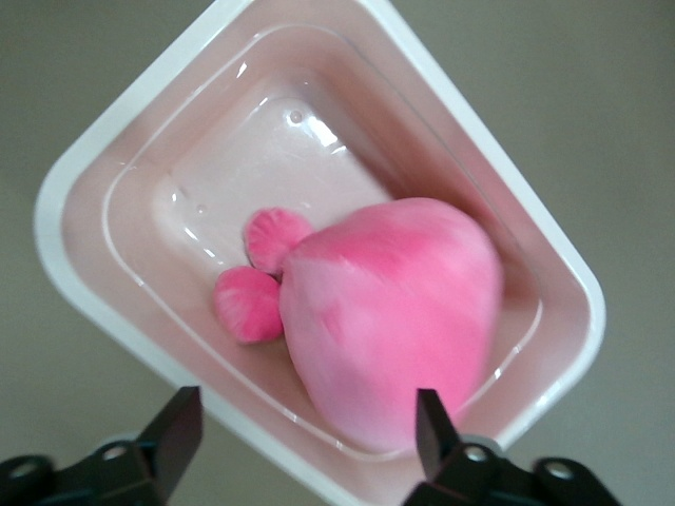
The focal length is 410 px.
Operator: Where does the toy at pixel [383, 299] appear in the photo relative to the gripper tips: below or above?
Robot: In the photo, the toy at pixel [383, 299] is above the gripper tips.
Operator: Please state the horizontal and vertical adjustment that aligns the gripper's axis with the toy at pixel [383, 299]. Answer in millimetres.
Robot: It's 38 mm right and 22 mm up.
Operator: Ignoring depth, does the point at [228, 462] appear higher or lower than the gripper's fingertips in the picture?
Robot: The point at [228, 462] is lower in the picture.
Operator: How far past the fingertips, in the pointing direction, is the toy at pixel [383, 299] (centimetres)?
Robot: Estimated 8.9 cm.
